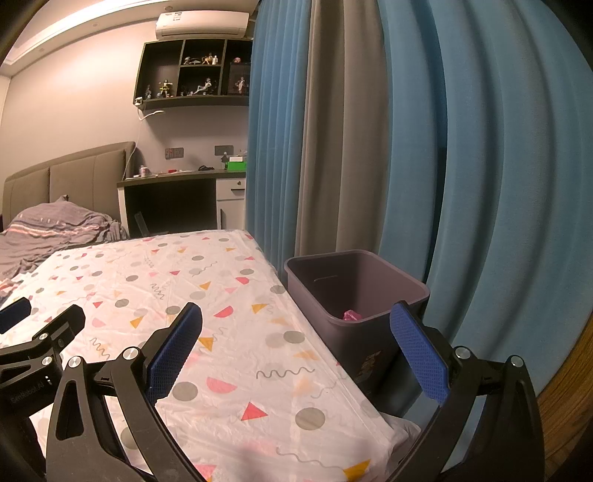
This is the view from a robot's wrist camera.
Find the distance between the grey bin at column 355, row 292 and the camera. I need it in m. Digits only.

0.580

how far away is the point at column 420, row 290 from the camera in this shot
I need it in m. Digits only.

0.398

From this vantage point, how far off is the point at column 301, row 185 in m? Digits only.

0.669

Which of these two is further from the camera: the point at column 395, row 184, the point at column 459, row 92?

point at column 395, row 184

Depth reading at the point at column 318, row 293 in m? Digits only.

0.541

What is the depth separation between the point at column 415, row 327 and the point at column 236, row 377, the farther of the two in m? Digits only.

0.163

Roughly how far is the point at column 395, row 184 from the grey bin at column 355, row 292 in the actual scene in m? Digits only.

0.295

